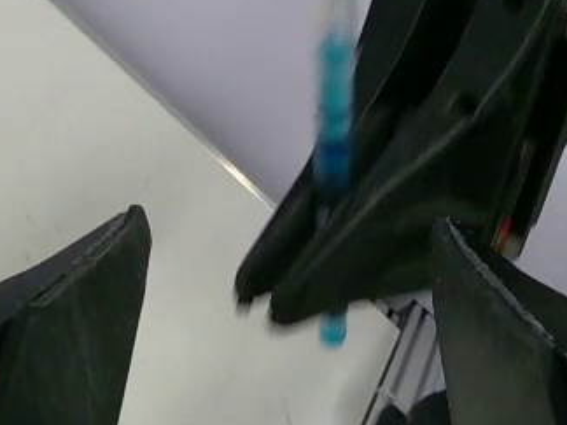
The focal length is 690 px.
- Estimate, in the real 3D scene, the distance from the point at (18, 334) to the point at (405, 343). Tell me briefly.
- Roughly 77.3 centimetres in a straight line.
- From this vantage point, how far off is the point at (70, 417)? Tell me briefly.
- 10.8 centimetres, roughly.
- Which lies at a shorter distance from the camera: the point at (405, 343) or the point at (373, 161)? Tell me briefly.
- It's the point at (373, 161).
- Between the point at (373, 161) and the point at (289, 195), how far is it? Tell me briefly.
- The distance is about 2.9 centimetres.
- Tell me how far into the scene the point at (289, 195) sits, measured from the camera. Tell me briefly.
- It's 19.9 centimetres away.
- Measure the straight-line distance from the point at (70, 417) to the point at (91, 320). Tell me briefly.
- Straight line: 1.5 centimetres.
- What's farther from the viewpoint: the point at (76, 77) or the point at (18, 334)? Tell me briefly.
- The point at (76, 77) is the farther one.
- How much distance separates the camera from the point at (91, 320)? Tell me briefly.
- About 11.5 centimetres.
